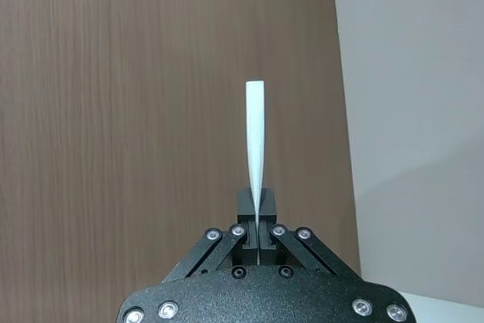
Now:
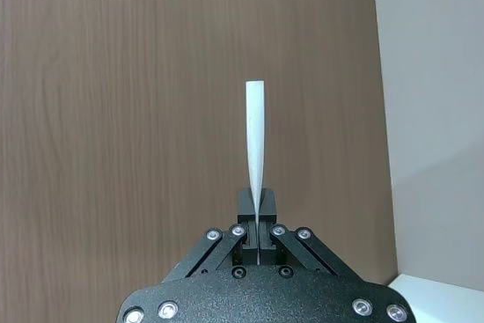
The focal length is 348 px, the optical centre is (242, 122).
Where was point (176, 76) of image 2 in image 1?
[132, 97]
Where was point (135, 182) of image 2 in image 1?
[86, 209]
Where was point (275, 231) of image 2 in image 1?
on the gripper
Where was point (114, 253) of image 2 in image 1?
[63, 285]
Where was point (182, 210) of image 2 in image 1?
[138, 235]
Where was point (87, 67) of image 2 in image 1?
[34, 91]
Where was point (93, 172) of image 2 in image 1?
[40, 201]
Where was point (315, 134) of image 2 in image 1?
[277, 151]
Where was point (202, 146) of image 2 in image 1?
[160, 168]
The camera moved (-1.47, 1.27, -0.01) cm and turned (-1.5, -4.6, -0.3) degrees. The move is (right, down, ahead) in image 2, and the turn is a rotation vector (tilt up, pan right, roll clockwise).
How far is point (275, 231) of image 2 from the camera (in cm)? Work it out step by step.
Same point in image 1: it moves with the camera, so can't triangulate
Depth by eye ~ 15.2 cm
